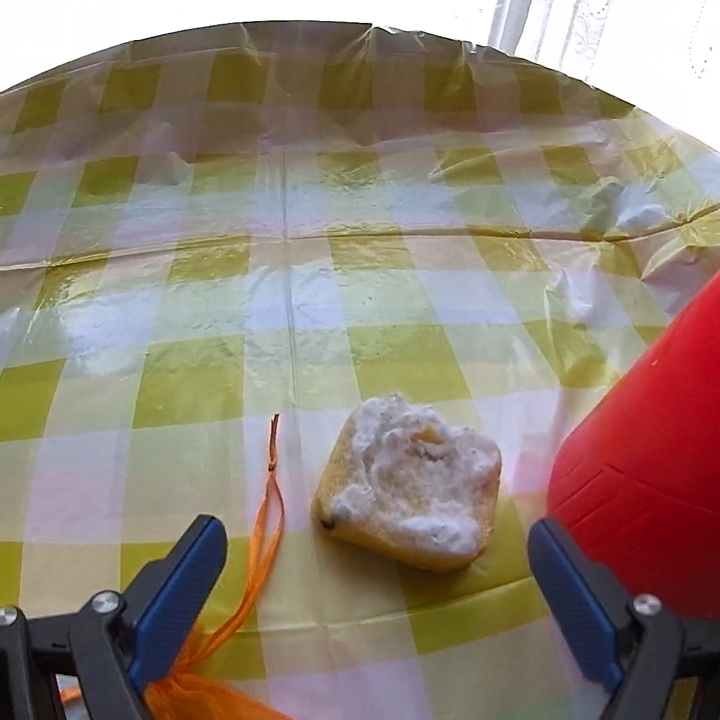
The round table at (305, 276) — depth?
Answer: 243 mm
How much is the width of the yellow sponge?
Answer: 64 mm
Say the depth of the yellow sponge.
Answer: 136 mm
